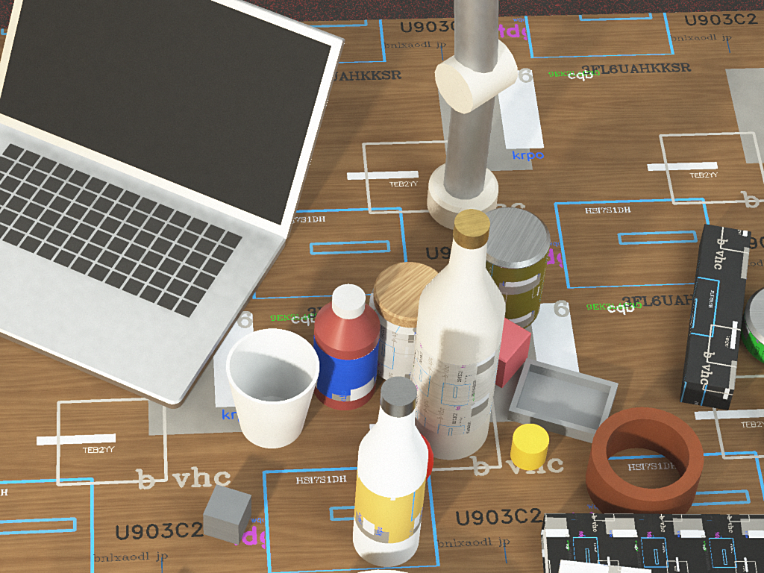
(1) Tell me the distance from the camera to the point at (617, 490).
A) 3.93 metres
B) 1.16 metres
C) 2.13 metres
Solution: C)
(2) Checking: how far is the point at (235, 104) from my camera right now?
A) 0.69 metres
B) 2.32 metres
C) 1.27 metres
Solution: B)
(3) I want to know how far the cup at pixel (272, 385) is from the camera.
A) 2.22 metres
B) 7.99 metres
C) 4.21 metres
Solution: A)
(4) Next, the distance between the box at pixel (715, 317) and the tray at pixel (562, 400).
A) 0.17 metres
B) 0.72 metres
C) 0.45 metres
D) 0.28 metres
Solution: A)
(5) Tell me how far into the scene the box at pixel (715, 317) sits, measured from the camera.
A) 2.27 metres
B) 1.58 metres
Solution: A)
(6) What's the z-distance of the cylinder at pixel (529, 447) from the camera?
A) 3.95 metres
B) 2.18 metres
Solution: B)
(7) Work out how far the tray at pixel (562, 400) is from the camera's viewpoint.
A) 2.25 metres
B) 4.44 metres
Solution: A)
